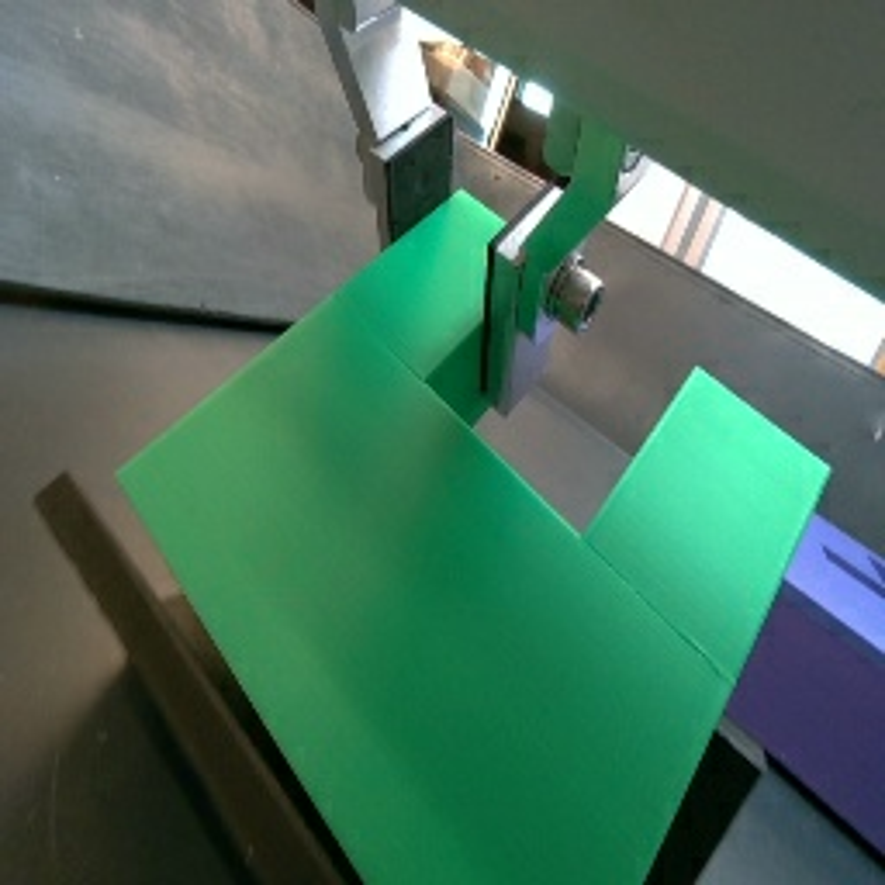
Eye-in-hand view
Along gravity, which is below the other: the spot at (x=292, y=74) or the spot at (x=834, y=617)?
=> The spot at (x=834, y=617) is lower.
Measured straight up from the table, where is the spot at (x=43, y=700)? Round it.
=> Its height is 0.00 metres.
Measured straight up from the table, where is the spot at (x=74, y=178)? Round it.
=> It's 0.04 metres up.
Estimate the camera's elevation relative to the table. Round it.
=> The camera is at 0.10 metres.
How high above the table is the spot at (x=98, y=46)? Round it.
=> It's 0.08 metres up.
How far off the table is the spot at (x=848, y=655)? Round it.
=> It's 0.05 metres up.
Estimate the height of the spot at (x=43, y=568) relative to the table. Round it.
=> Its height is 0.00 metres.
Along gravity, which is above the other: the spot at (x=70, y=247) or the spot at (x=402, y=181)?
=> It's the spot at (x=402, y=181).
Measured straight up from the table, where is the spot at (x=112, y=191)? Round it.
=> It's 0.04 metres up.
